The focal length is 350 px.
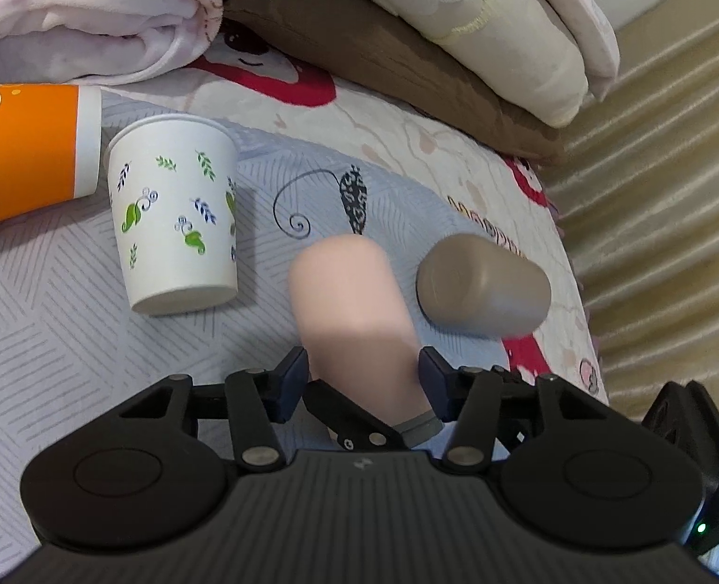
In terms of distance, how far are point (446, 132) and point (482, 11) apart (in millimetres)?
206

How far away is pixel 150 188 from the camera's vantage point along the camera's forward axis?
0.397 feet

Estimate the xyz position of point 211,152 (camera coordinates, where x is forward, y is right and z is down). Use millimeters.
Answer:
(140, -68, -63)

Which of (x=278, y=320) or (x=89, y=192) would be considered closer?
(x=89, y=192)

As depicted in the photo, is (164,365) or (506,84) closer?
(164,365)

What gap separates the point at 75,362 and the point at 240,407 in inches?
4.33

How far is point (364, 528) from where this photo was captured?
0.044m

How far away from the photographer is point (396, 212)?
29.8 cm

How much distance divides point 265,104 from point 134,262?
22.3cm

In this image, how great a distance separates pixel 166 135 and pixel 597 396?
0.701m

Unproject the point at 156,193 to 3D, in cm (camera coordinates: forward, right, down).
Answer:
(12.2, -8.3, -3.9)

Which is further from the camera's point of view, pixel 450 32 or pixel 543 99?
pixel 543 99

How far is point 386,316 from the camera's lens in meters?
0.158

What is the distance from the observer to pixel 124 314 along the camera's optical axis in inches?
5.70

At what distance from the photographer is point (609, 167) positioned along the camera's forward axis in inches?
31.30

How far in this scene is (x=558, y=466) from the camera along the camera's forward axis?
0.053m

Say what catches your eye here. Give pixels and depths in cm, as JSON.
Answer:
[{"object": "pink cup", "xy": [352, 307], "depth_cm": 15.6}]

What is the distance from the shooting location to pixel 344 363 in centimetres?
15.2
